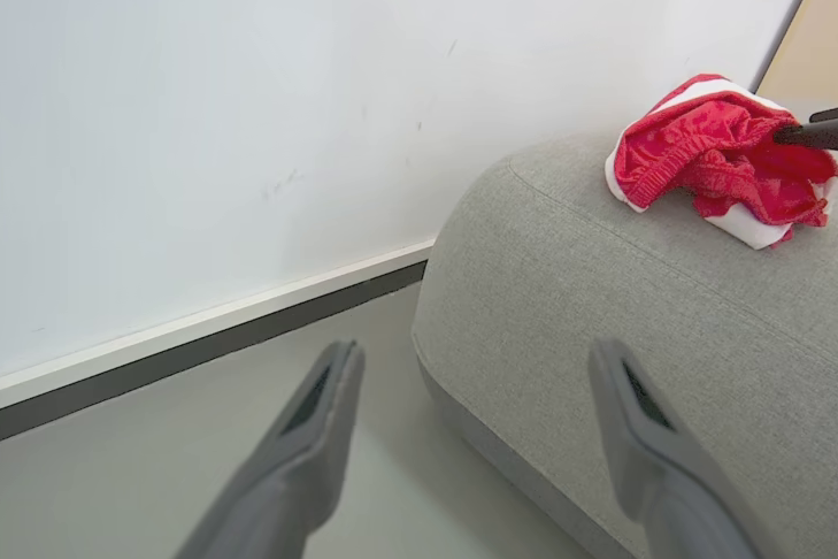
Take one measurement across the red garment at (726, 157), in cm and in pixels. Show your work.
Physical size ≈ 15.5 cm
Edges: (628, 127), (829, 189)
Size in the image = √((829 - 628)² + (189 - 127)²) = 210 px
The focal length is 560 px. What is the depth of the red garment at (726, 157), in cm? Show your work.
Distance = focal length × physical size / size in the image = 560 × 15.5 / 210 = 41.3 cm
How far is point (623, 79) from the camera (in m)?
1.001
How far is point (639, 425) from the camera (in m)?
0.084
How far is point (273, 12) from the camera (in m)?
0.486
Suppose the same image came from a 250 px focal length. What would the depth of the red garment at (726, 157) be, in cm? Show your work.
Distance = focal length × physical size / size in the image = 250 × 15.5 / 210 = 18.5 cm
